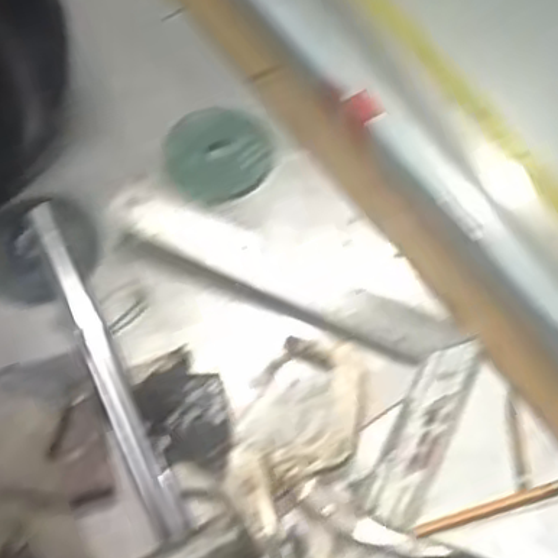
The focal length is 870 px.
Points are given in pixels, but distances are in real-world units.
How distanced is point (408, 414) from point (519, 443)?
0.259 feet

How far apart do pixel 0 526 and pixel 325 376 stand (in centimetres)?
24.2

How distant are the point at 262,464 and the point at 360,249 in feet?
0.598

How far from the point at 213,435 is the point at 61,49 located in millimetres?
351

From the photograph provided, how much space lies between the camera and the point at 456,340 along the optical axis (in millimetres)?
644

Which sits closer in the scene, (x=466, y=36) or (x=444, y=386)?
(x=444, y=386)

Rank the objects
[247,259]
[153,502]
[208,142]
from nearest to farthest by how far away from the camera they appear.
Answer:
[153,502] < [247,259] < [208,142]

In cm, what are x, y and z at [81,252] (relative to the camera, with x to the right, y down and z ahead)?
(-15.6, -2.1, 69.5)

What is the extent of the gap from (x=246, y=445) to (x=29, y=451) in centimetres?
14.4

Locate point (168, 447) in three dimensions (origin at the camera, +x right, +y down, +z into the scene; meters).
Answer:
(-0.075, 0.114, 0.593)

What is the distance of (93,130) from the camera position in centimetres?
74.7

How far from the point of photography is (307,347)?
0.637 meters

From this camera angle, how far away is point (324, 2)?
797 millimetres

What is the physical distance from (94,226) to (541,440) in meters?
0.378

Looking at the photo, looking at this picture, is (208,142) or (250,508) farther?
(208,142)

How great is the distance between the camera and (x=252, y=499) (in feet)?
1.914

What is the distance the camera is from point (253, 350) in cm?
66.0

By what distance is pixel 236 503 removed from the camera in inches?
23.01

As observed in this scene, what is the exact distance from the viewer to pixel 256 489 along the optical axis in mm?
587

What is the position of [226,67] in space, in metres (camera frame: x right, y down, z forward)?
(-0.047, -0.190, 0.785)

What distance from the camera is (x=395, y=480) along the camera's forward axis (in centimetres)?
59.5

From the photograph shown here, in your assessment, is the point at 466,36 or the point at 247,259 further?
the point at 466,36

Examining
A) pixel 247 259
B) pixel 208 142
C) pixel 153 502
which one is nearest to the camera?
pixel 153 502
